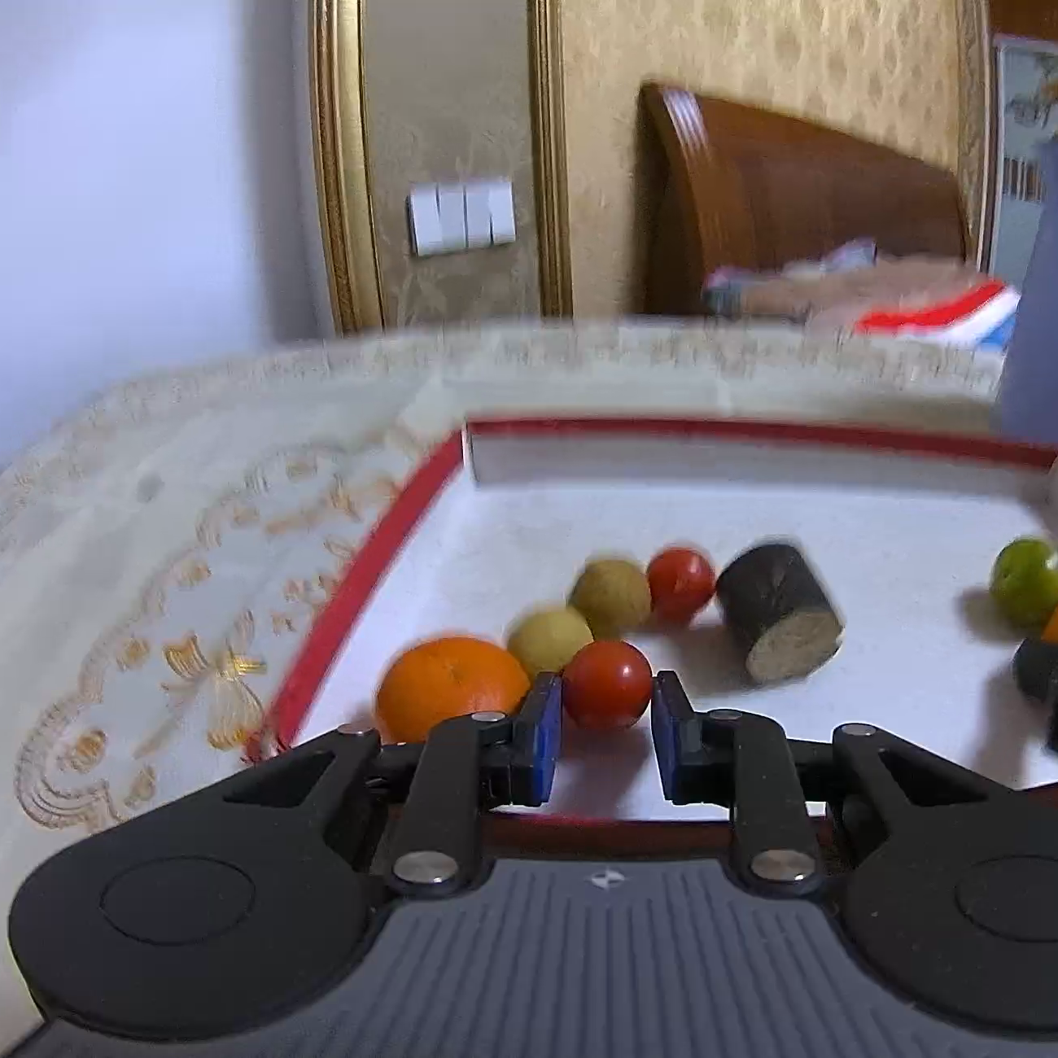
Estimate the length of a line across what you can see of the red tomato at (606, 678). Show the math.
True size ≈ 2.4 cm
Edge pixels: (603, 640), (611, 731)
Apparent size = sqrt((611 - 603)^2 + (731 - 640)^2) = 91 px
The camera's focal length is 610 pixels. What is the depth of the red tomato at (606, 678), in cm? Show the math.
Distance from the camera = focal length * true size / apparent size = 610 * 2.4 / 91 = 16.1 cm
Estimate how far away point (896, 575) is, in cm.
23.0
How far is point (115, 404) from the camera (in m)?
0.477
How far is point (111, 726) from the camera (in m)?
0.165
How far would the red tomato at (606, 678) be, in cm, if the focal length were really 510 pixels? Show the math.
Distance from the camera = focal length * true size / apparent size = 510 * 2.4 / 91 = 13.5 cm
